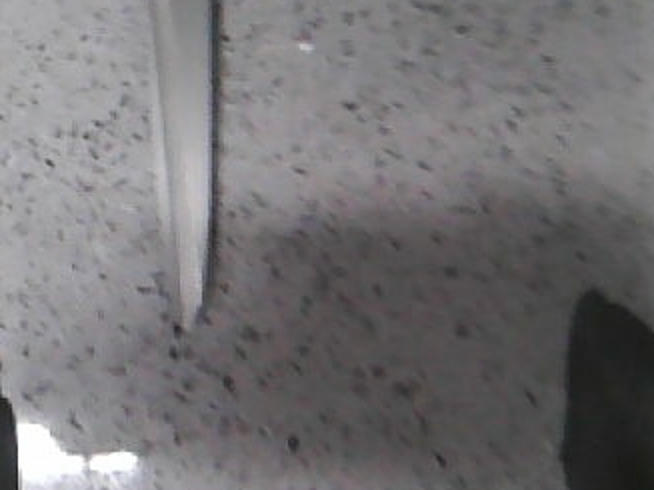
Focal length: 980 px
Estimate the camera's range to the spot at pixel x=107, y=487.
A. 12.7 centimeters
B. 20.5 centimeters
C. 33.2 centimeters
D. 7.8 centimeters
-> B. 20.5 centimeters
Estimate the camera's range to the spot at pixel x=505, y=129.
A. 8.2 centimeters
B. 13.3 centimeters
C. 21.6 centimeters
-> C. 21.6 centimeters
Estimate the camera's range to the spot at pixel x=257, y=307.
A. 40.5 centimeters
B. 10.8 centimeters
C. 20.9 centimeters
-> C. 20.9 centimeters
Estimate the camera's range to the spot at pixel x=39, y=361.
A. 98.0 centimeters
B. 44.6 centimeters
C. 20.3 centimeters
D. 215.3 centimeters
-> C. 20.3 centimeters
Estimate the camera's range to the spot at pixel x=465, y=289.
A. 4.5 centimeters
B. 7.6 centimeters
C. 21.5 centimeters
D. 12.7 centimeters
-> C. 21.5 centimeters
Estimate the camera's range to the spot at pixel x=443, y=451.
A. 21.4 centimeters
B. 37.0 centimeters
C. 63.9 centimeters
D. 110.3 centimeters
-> A. 21.4 centimeters
